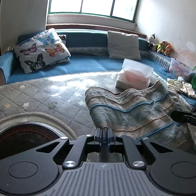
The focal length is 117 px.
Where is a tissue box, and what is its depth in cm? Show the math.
Location: (133, 79)
Edge pixels: (119, 71), (150, 82)
Size in pixels = sqrt((150 - 119)^2 + (82 - 71)^2) = 33 px
Physical size ≈ 12.6 cm
Distance from the camera = focal length * physical size / size in pixels = 117 * 12.6 / 33 = 44.7 cm
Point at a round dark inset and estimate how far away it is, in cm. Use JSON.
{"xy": [20, 142], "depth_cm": 21.3}
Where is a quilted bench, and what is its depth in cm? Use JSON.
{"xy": [41, 97], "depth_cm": 34.1}
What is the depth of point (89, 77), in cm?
47.9
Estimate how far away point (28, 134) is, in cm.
23.5
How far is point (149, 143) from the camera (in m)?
0.086
